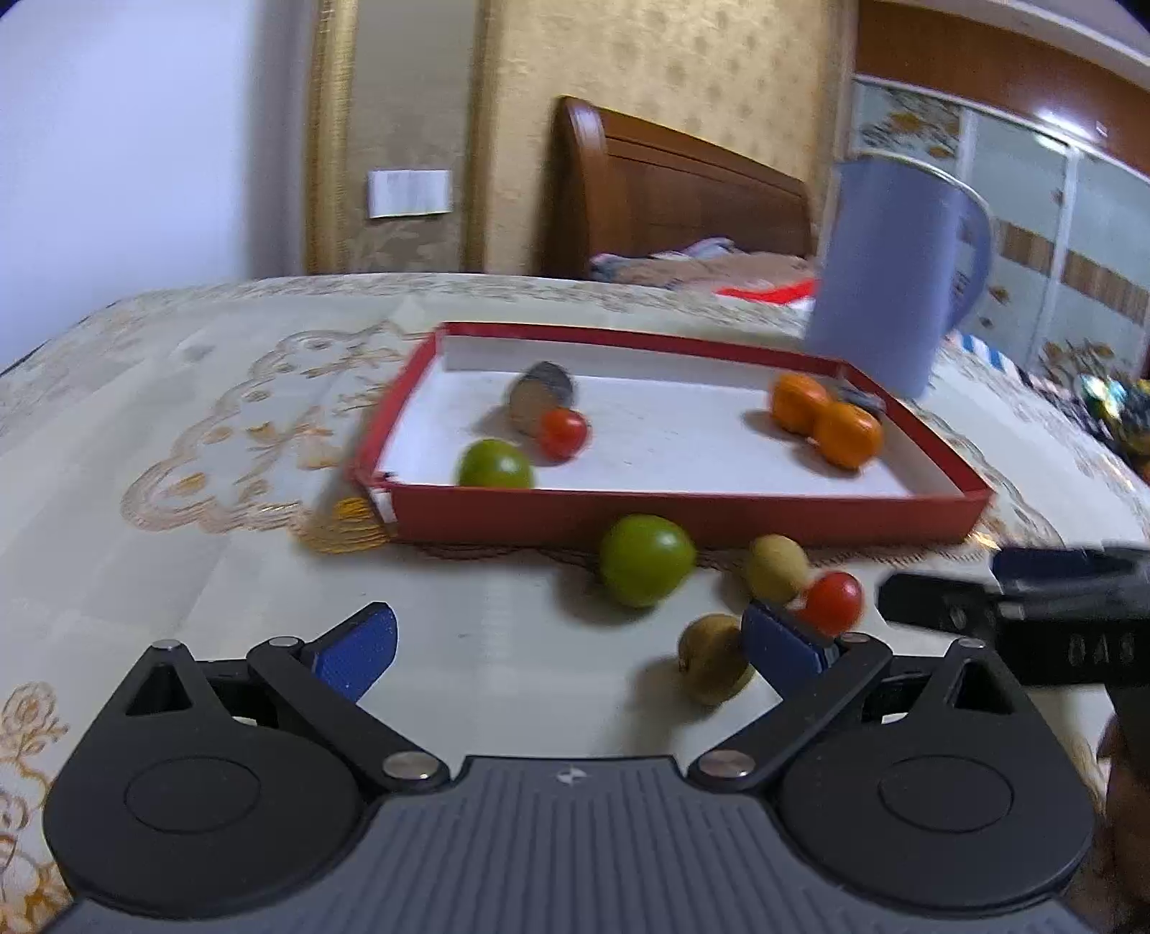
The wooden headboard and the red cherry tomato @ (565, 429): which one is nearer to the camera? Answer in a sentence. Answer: Out of the wooden headboard and the red cherry tomato @ (565, 429), closest to the camera is the red cherry tomato.
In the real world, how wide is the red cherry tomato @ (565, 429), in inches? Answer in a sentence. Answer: The red cherry tomato @ (565, 429) has a width of 1 in.
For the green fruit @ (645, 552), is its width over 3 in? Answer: no
